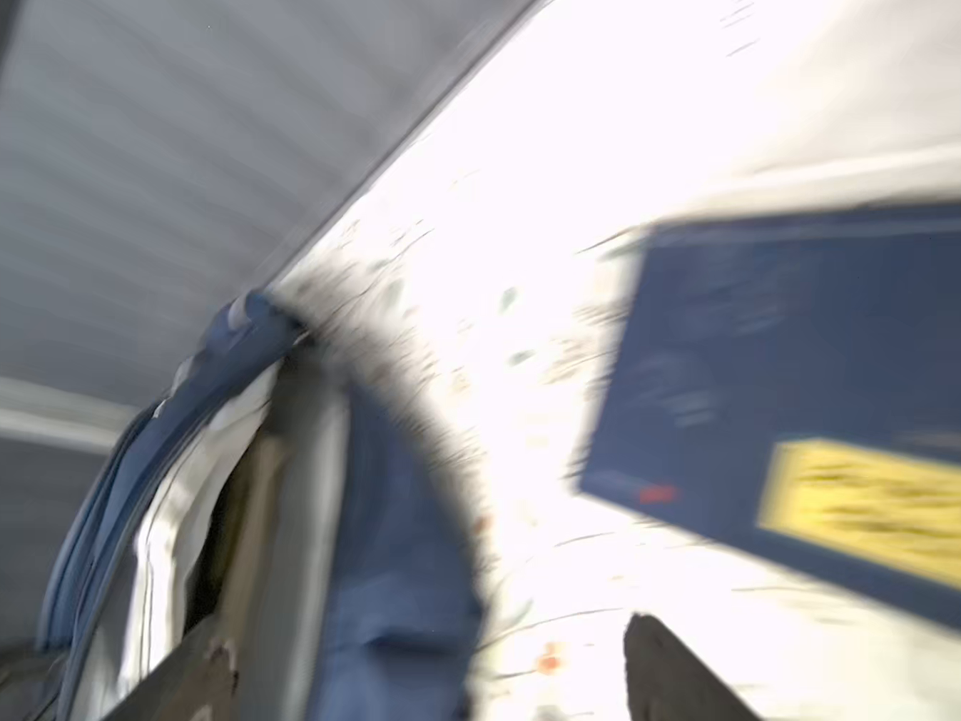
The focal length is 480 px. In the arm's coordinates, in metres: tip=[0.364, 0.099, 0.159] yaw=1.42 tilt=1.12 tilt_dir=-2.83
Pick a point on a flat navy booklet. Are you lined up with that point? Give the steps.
Flat navy booklet: pixel (884, 359)
Spot straight below the gripper: (664, 634)
Offset right in the image ~ 0.090 m
Offset up in the image ~ 0.077 m
Image right, in the arm's axes = (cos(yaw), sin(yaw)) = (cos(1.42), sin(1.42)) = (0.150, 0.989)
Image up, in the arm's axes = (-sin(yaw), cos(yaw)) = (-0.989, 0.150)
Move = offset right * image right + offset up * image up = 0.090 * (0.150, 0.989) + 0.077 * (-0.989, 0.150) = (-0.063, 0.101) m
New position = tip + move = (0.364, 0.099) + (-0.063, 0.101) = (0.301, 0.200) m
Distance to move = sqrt((-0.063)**2 + 0.101**2) = 0.119 m
Lined up (within 0.02 m)? 0.119 >= 0.02, so no
